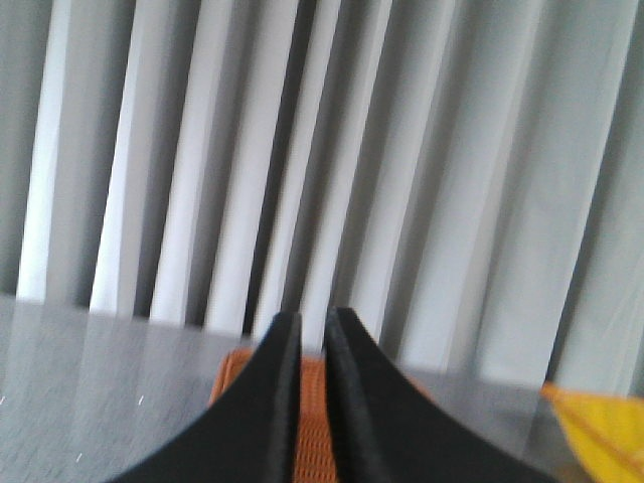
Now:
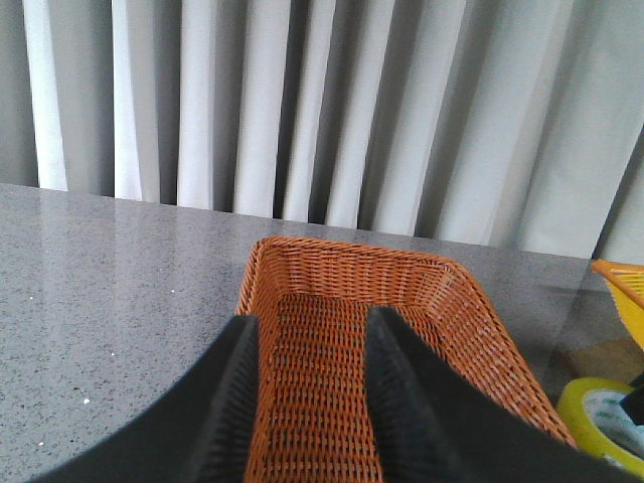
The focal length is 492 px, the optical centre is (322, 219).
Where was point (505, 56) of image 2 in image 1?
[454, 201]
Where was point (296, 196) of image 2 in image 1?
[265, 316]
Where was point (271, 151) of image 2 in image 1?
[245, 271]
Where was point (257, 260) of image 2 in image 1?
[225, 372]
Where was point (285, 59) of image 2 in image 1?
[265, 192]
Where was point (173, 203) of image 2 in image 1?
[145, 318]
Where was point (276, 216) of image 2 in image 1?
[244, 335]
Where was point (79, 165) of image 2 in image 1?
[60, 277]
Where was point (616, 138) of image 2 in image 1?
[553, 276]
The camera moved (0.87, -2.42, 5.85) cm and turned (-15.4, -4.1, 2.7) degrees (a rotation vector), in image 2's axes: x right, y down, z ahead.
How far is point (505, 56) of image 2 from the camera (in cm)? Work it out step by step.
In image 1: (454, 201)
Lens distortion: small
Corrected for the turn = (454, 201) rotated by (15.4, 4.1, -2.7) degrees = (496, 54)
Disparity in x = 496 - 505 = -9 px, too small to triangulate
Depth by eye ~ 68.9 cm
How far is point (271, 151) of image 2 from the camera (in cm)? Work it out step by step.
In image 1: (245, 271)
Lens distortion: small
Corrected for the turn = (245, 271) rotated by (15.4, 4.1, -2.7) degrees = (280, 141)
Disparity in y = 141 - 151 = -10 px
Pixels from centre = 141 - 219 = -78 px
Depth = (focal length * move down - pixels from centre * move ahead) / disparity = (492 * (-2.42) - (-78) * 5.85) / (-10) = (-1190.64 - (-456.3)) / (-10) = -734.34 / (-10) = 73.4 cm
